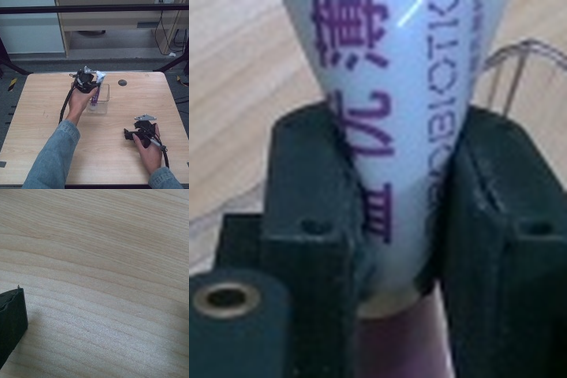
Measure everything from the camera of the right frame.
**Am I right that the point at column 463, row 244 is closer to the camera than the point at column 265, row 114, or not? True or false?**
true

**Please tell me the depth of the point at column 456, row 286 as seen from the camera. Report lengths in inches.**
3.7in

**distance camera the point at column 374, row 140
Report lengths in inches.**
3.5in

**What's the range from the camera to the point at column 490, row 215? Report lengths in inches.**
3.2in

**Say the depth of the point at column 520, row 174. Report lengths in inches.**
3.5in

**Report the depth value at the point at column 303, row 174. Report lengths in inches.**
3.4in

